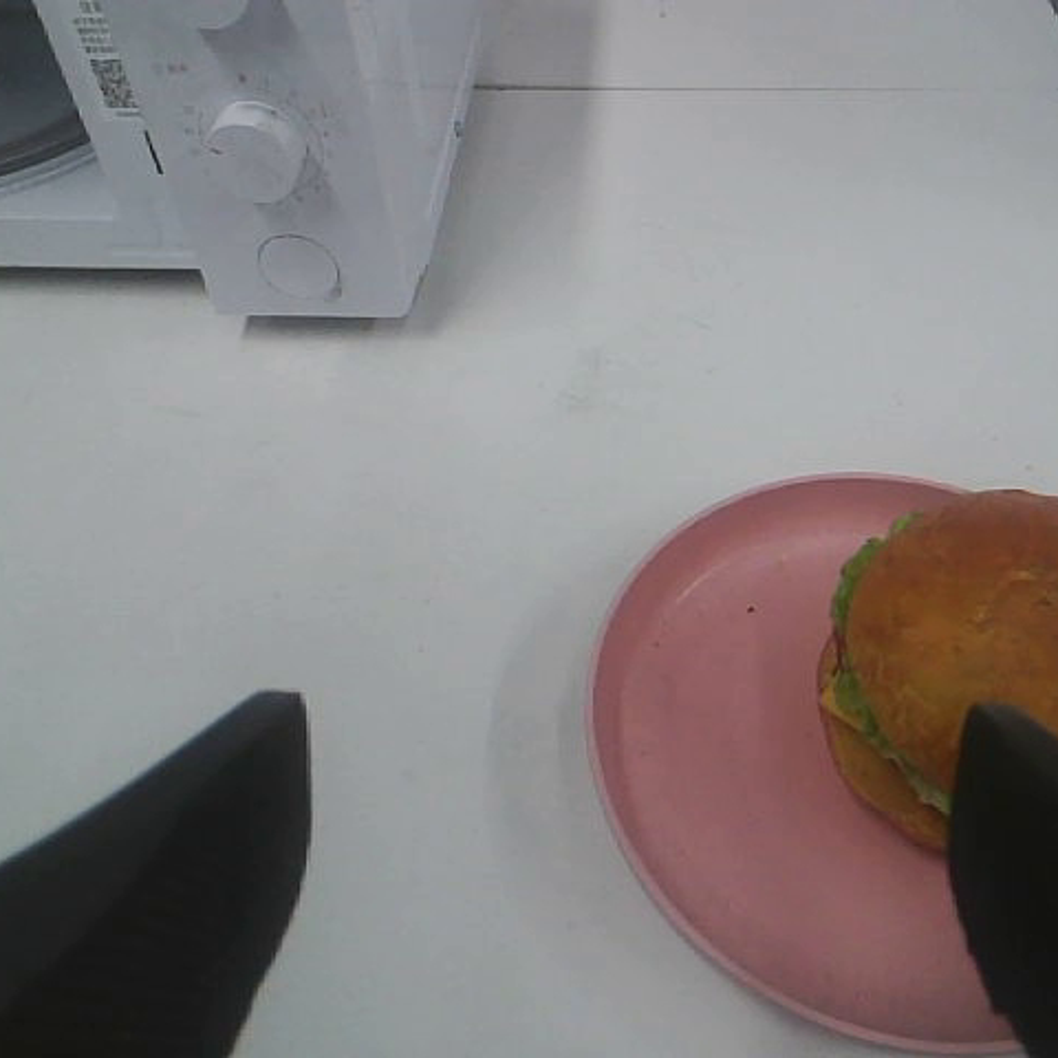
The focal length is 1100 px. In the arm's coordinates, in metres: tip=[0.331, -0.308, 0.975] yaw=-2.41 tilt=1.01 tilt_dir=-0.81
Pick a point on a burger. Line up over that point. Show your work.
Burger: pixel (1021, 653)
Going straight down, the gripper lands: below the picture
Gap right in the picture ≈ 0.099 m
Gap up in the picture ≈ 0.095 m
Picture right, in the arm's axes = (cos(yaw), sin(yaw)) = (cos(-2.41), sin(-2.41)) = (-0.744, -0.668)
Picture up, in the arm's axes = (-sin(yaw), cos(yaw)) = (0.668, -0.744)
Move = gap right × picture right + gap up × picture up = 0.099 × (-0.744, -0.668) + 0.095 × (0.668, -0.744) = (-0.010, -0.137) m
New position = tip + move = (0.331, -0.308) + (-0.010, -0.137) = (0.321, -0.445) m
Distance to move = √((-0.010)² + (-0.137)²) = 0.137 m
Already lined up (within 0.02 m)? 0.137 ≥ 0.02, so no
